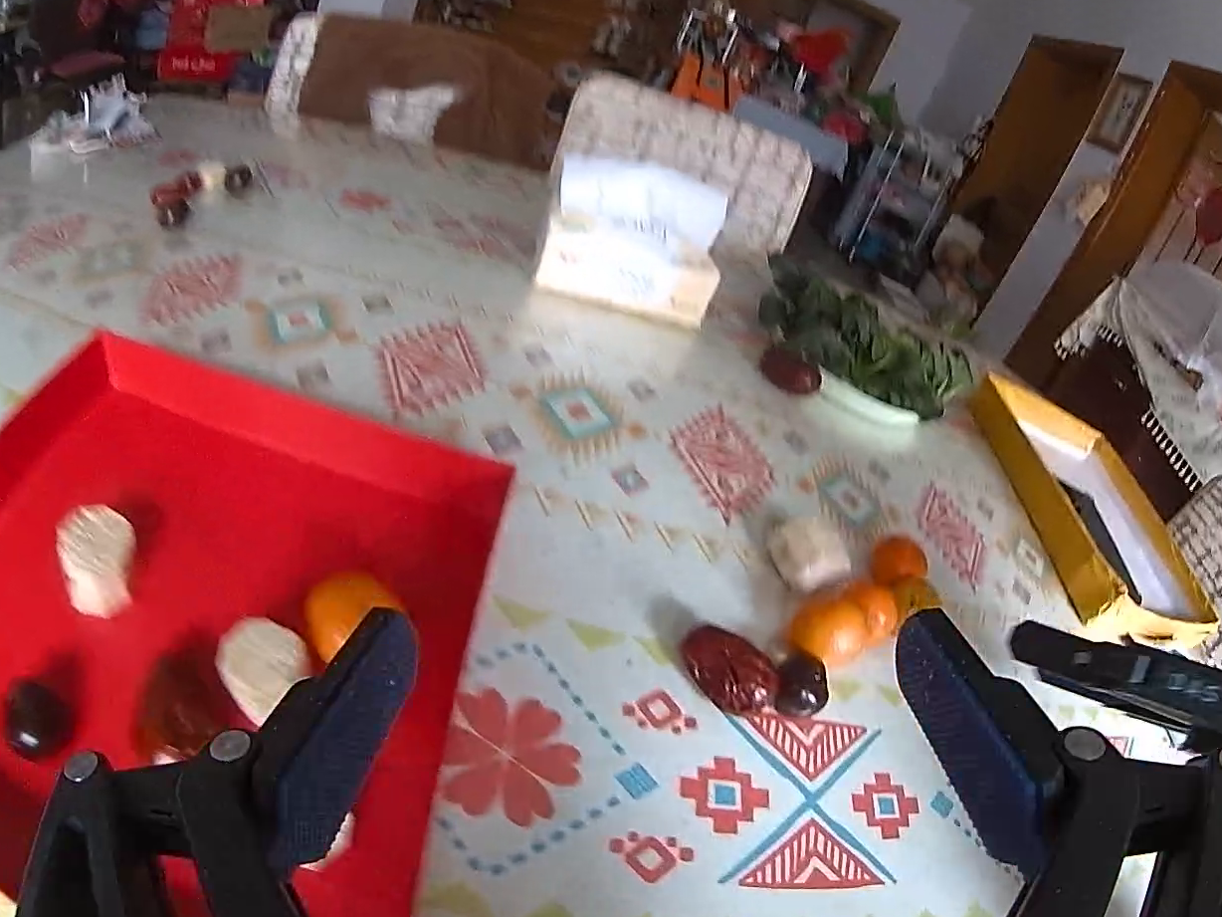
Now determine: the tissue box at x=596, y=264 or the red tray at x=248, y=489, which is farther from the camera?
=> The tissue box.
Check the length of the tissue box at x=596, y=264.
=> 137 millimetres.
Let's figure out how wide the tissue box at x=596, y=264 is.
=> 56 millimetres.
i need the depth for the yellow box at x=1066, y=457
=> 624 millimetres.
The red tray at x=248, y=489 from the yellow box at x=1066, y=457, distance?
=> 784 millimetres.
